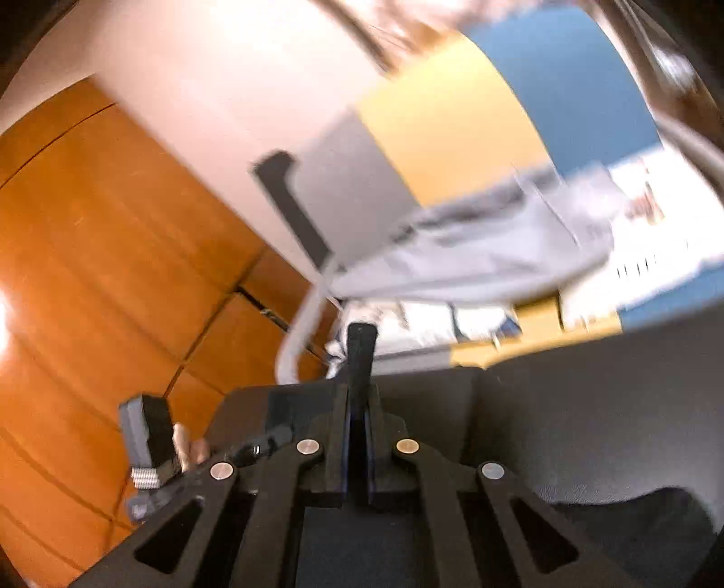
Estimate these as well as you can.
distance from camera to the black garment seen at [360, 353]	10 cm.
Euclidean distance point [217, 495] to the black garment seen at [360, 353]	7 cm.
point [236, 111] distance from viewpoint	84 cm.
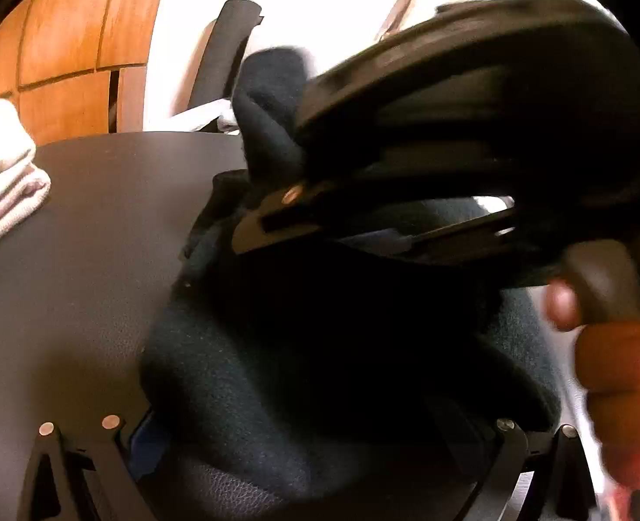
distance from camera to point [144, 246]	17 cm.
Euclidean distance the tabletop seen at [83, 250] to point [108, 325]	8 cm.
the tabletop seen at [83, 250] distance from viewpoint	15 cm.
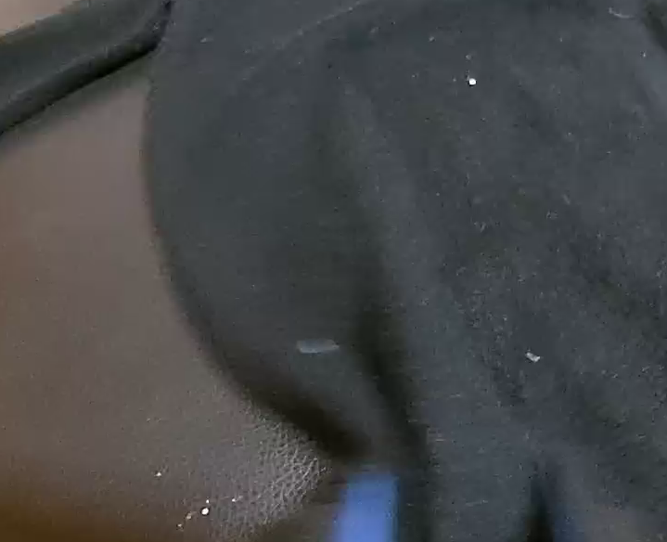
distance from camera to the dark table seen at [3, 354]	17 cm.
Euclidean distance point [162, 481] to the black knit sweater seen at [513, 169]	14 cm.
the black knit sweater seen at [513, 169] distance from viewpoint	17 cm.
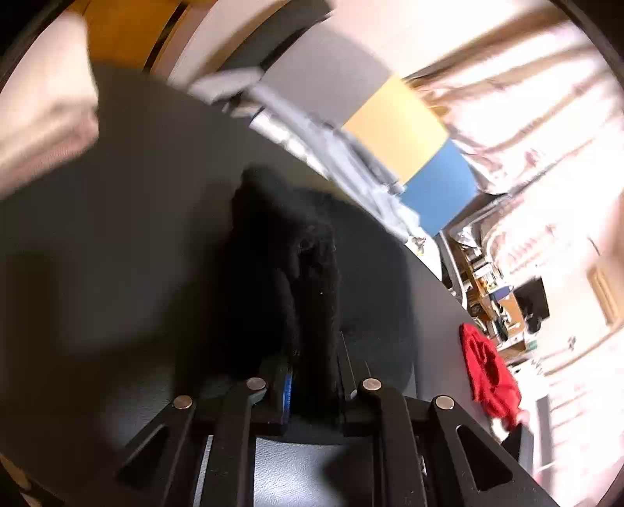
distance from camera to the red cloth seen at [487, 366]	60 cm.
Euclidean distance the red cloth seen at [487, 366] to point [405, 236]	57 cm.
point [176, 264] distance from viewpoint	20 cm.
